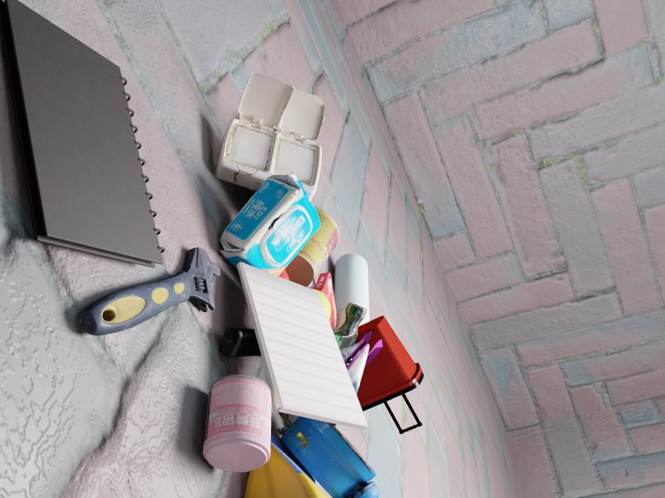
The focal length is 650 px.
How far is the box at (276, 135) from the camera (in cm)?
90.6
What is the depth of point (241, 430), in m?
0.628
